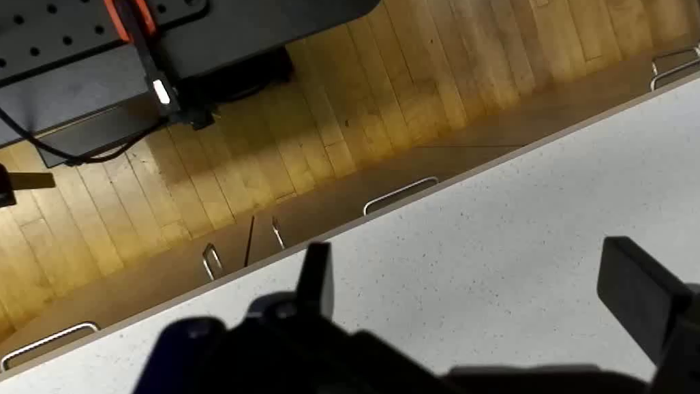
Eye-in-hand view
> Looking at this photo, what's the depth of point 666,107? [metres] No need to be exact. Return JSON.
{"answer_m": 0.54}
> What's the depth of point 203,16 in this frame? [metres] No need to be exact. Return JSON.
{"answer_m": 0.42}
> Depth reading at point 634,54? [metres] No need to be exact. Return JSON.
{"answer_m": 1.45}
